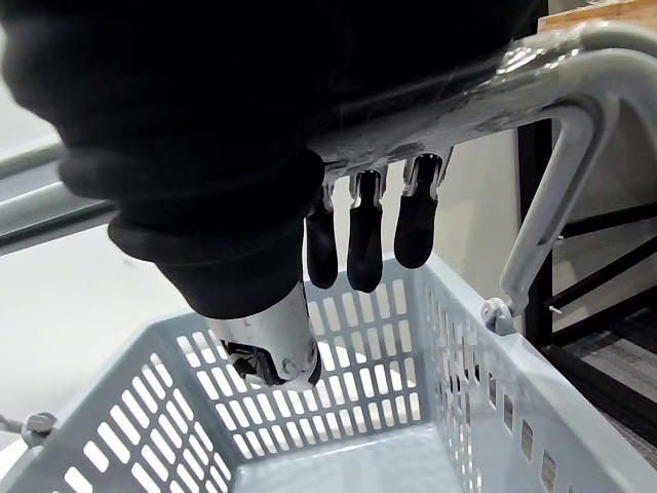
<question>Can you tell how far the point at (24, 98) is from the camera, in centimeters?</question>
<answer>about 5.4 cm</answer>
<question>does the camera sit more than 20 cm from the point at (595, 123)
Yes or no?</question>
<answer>no</answer>
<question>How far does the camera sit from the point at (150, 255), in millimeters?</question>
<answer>about 71 mm</answer>
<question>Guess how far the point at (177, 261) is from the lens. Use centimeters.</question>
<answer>about 7.0 cm</answer>
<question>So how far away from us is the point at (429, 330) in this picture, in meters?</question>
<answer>about 0.273 m</answer>
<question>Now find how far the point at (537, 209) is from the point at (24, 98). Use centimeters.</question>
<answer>about 14.5 cm</answer>
